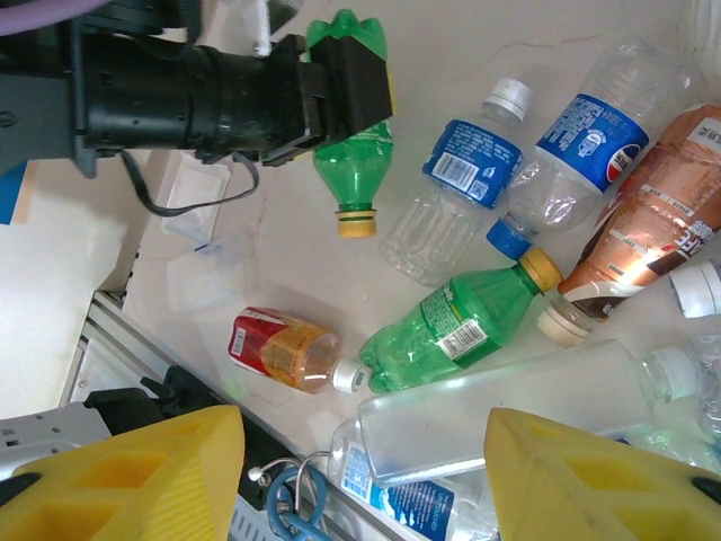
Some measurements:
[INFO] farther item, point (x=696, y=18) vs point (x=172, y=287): point (x=172, y=287)
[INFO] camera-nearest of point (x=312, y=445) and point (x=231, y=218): point (x=312, y=445)
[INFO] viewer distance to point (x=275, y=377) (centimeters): 39.4
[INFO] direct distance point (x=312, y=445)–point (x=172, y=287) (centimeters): 25.2
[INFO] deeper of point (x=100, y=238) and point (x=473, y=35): point (x=100, y=238)
